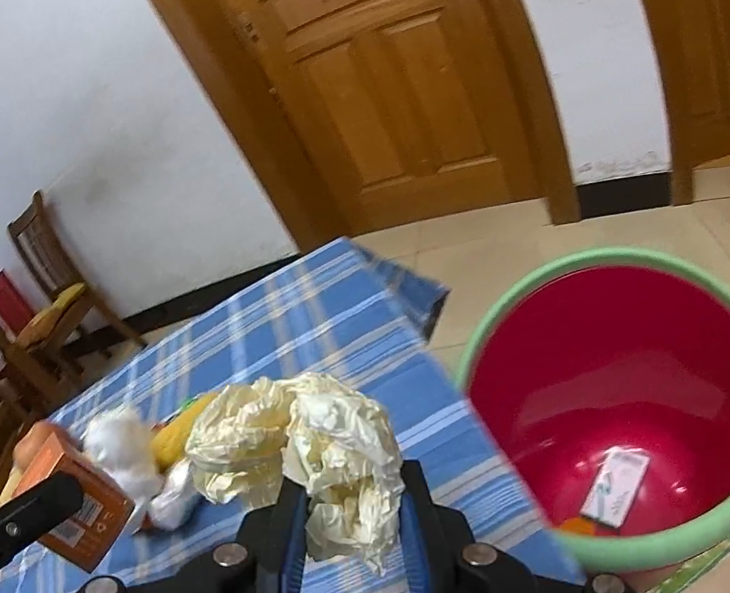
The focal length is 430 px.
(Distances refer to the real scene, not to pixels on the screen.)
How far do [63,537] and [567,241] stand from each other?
136.5cm

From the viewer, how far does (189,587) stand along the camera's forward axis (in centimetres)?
5.8

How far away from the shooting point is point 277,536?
0.077 m

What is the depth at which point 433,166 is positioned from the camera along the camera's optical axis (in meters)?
1.517

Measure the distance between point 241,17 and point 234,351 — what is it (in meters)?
1.398

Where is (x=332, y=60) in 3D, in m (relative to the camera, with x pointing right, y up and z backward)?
(-0.104, 0.821, -1.335)

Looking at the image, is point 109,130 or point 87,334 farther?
point 87,334

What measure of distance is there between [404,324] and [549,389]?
0.554 feet

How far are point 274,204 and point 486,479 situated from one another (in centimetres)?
137.3

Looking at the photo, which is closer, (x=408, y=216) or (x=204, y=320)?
(x=204, y=320)

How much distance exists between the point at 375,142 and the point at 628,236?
2.994ft

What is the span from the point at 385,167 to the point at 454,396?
1411mm

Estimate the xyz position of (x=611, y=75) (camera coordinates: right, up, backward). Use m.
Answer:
(0.699, 0.664, -0.980)

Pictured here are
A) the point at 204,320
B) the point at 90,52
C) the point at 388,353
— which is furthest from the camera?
the point at 90,52

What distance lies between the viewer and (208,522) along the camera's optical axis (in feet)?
0.802

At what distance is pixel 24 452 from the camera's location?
0.324 meters

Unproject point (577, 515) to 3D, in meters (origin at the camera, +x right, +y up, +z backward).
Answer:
(0.226, -0.218, -0.370)

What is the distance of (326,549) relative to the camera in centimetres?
9.7

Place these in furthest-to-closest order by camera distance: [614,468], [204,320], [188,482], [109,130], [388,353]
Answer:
[109,130] → [204,320] → [614,468] → [388,353] → [188,482]

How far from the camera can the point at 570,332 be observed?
352mm

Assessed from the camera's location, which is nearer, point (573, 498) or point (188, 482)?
point (188, 482)

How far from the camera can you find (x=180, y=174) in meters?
1.420

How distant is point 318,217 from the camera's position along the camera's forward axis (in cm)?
156.4
